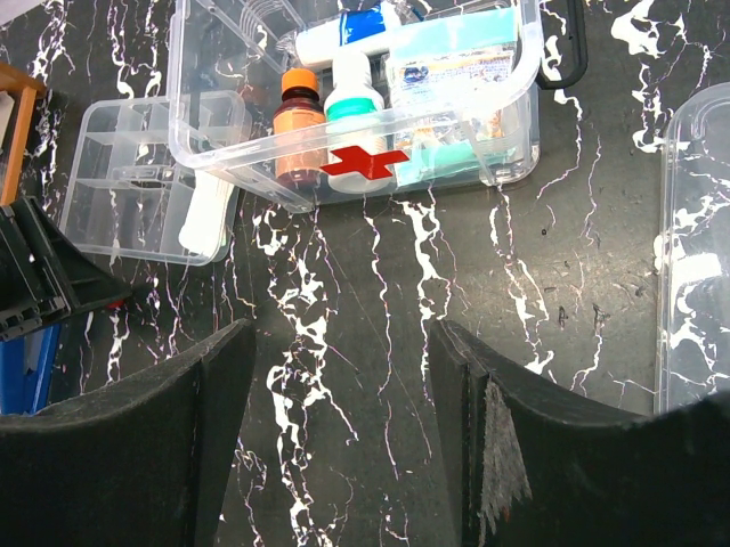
<question>In this picture, how far from the camera is the red cross at pixel [364, 162]?</question>
<answer>28.4 cm</answer>
<question>Could you check which is nearer to the camera, the spot at [583, 335] or the kit at pixel [354, 91]?</question>
<answer>the spot at [583, 335]</answer>
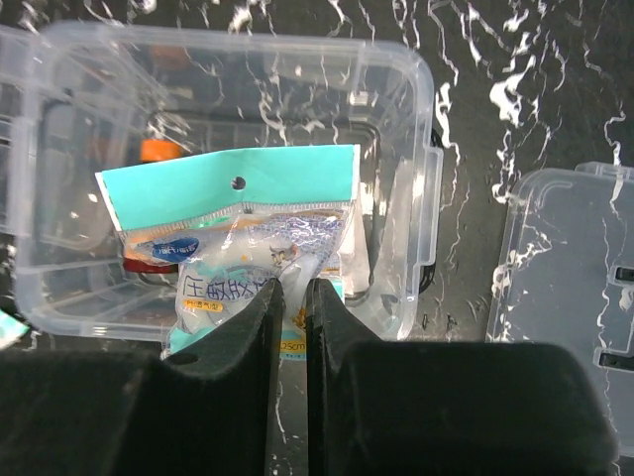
<question>In this picture, how far from the camera is the spot at [279, 34]?</question>
<answer>32.0 cm</answer>
<question>Could you check which is nearer to the camera, the spot at [268, 81] or the spot at [493, 184]?</question>
<answer>the spot at [268, 81]</answer>
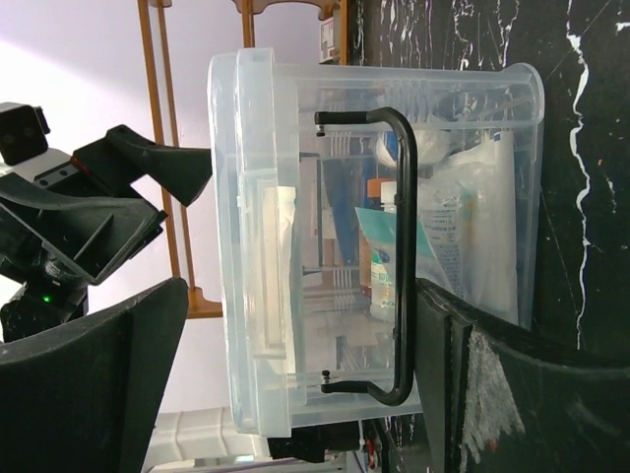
<question>In this picture, how far from the camera is the spot at [355, 428]?</question>
<answer>54.4 cm</answer>
<question>Could you check which is nearer to the camera, the spot at [399, 52] or the spot at [242, 120]?</question>
<answer>the spot at [242, 120]</answer>
